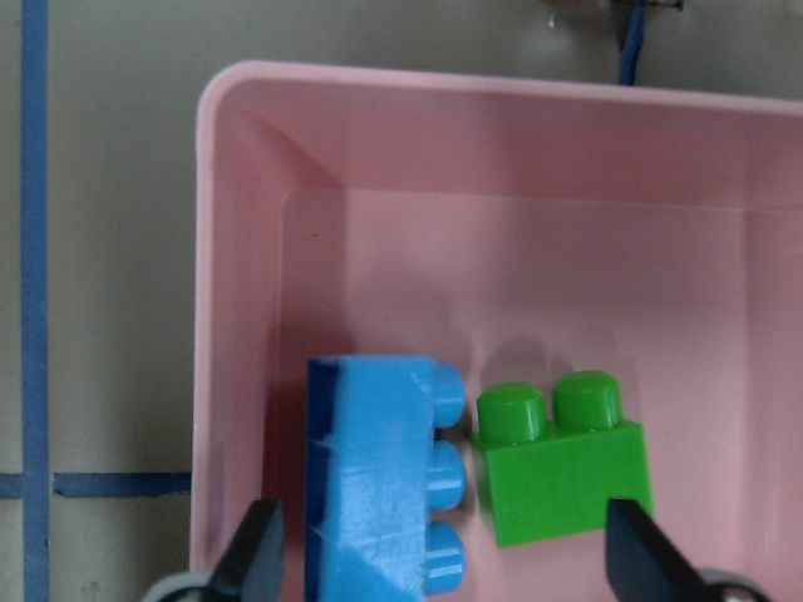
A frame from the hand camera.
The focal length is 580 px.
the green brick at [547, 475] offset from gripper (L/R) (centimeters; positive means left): -4.2
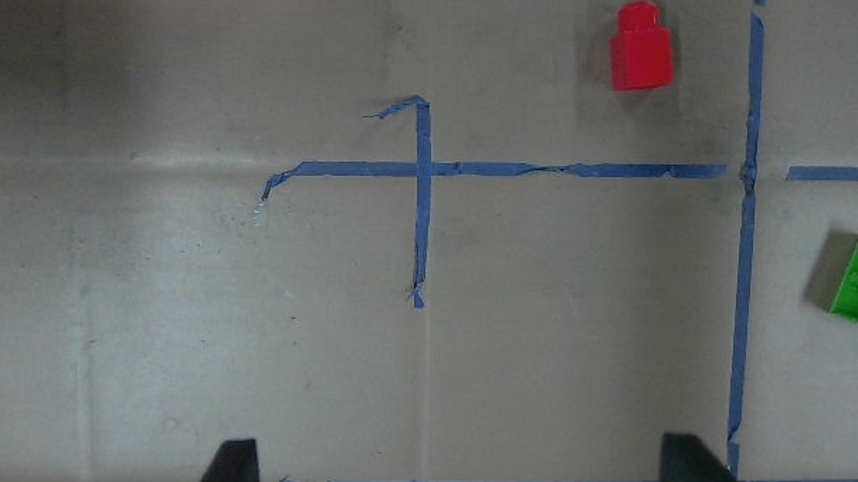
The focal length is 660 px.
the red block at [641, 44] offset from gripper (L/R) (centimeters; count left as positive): -14.4
